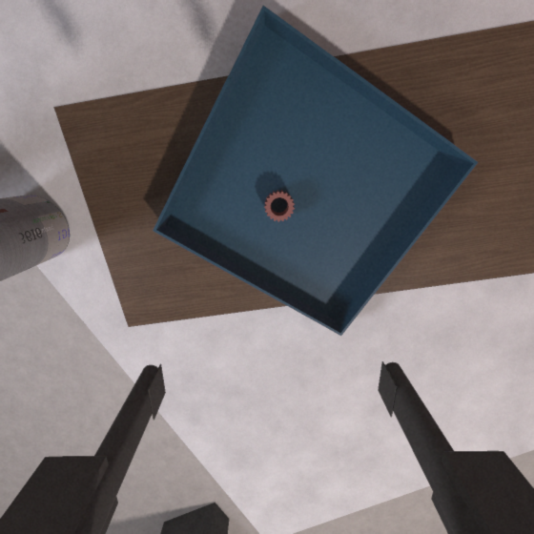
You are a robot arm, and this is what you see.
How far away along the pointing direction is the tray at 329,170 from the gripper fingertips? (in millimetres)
about 195 millimetres
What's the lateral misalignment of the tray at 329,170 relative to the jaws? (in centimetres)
right 5.9 centimetres
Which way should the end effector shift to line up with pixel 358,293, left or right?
right
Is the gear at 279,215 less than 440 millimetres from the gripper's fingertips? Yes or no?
yes
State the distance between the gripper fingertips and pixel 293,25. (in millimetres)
about 280 millimetres
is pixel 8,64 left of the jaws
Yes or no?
yes
